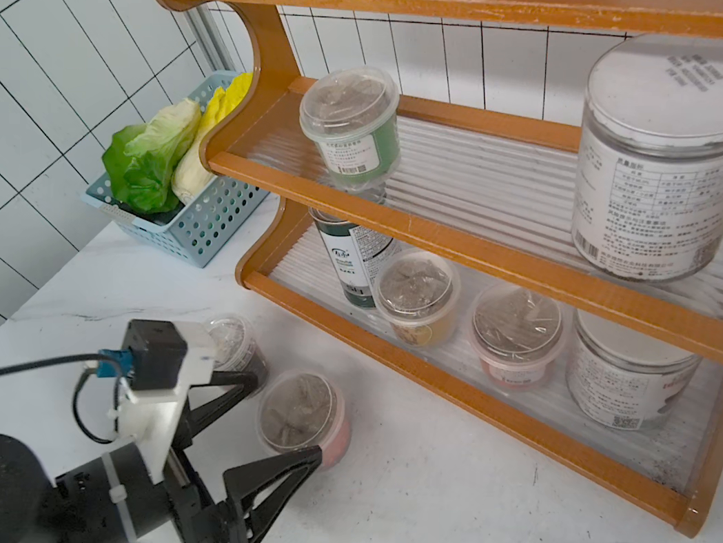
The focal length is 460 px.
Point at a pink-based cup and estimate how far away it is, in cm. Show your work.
Position in the image: (301, 412)
Opposite edges: (260, 401), (349, 427)
Apparent size = sqrt((349 - 260)^2 + (427 - 401)^2) = 93 px
Physical size: about 8.4 cm
Distance from the camera = focal length * physical size / apparent size = 460 * 8.4 / 93 = 41.5 cm
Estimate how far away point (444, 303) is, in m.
0.410
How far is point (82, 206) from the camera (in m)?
0.757
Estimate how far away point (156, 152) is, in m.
0.618
